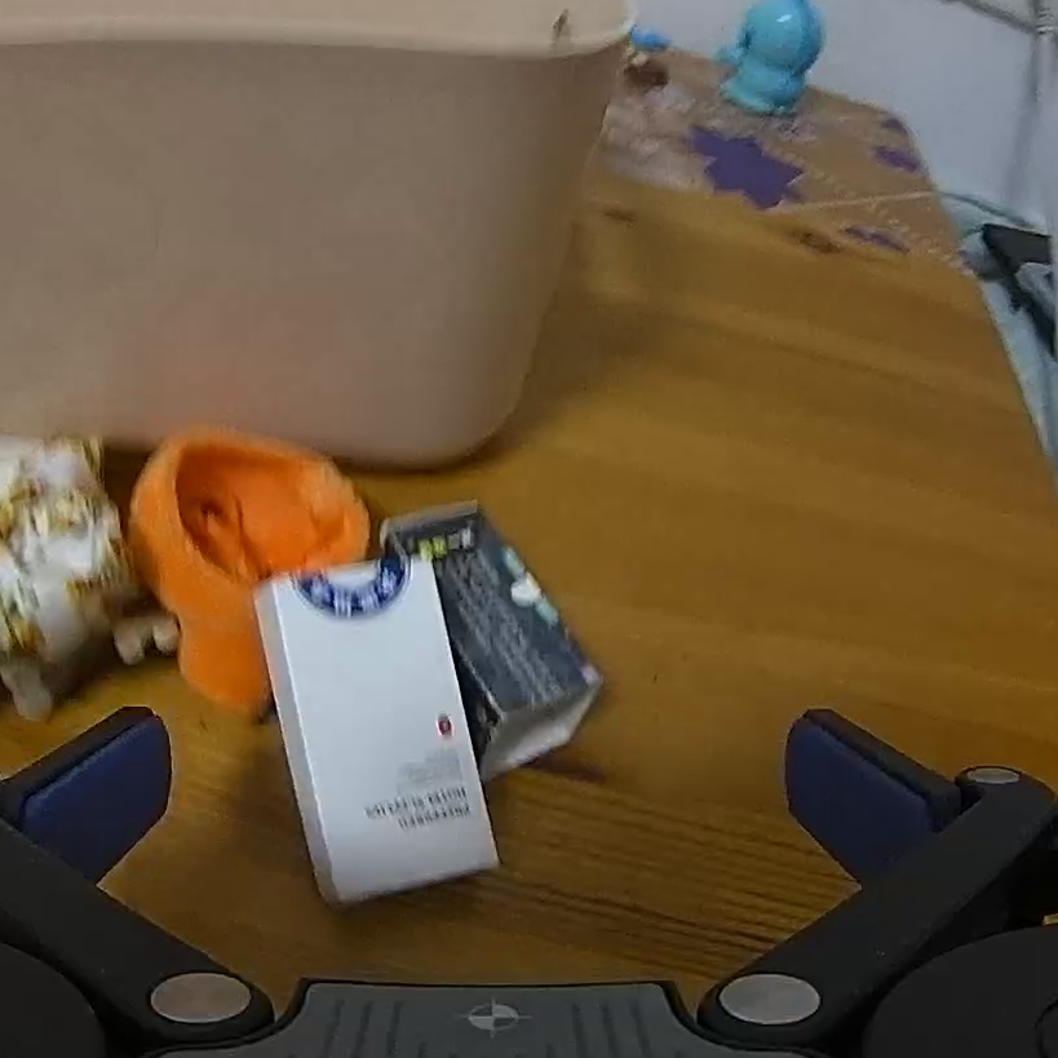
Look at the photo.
Comparing the blue figurine at (780, 39) and the white carton at (371, 716), the smaller distance from the camera belongs to the white carton.
The real-world width of the white carton at (371, 716) is close to 3.2 cm.
The camera is separated from the small dark carton at (530, 686) by 18.1 cm.
The distance from the small dark carton at (530, 686) to the blue figurine at (780, 39) is 40.2 cm.
The real-world length of the white carton at (371, 716) comes to approximately 5.9 cm.
